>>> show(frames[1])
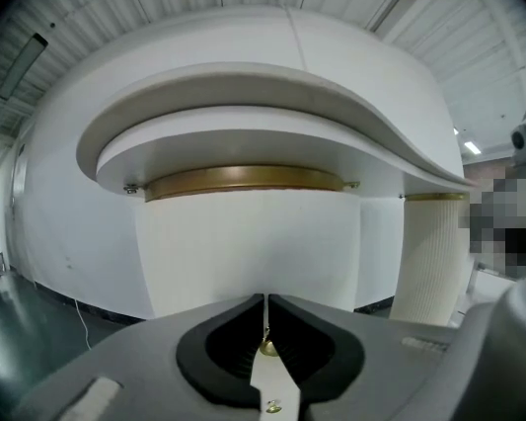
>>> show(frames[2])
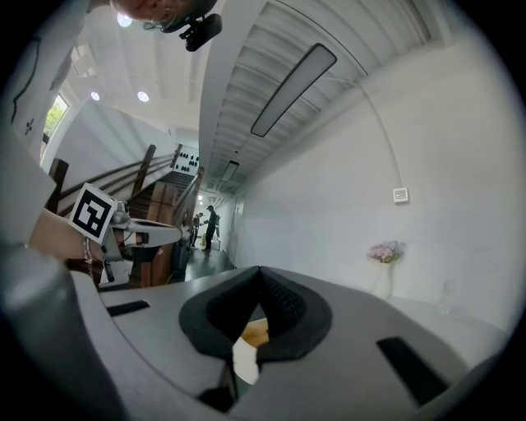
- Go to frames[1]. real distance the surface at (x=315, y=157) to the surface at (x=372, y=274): 93.0 cm
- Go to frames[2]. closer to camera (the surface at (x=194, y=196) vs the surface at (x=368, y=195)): the surface at (x=368, y=195)
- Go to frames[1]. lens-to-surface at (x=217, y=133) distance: 7.8 cm
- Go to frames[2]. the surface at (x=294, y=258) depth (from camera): 126.9 cm
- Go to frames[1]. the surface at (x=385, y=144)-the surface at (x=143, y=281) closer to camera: the surface at (x=385, y=144)
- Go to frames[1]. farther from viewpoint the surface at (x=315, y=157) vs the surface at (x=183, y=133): the surface at (x=315, y=157)
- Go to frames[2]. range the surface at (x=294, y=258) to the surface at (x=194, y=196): 278.1 cm
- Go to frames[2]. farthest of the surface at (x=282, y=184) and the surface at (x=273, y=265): the surface at (x=282, y=184)
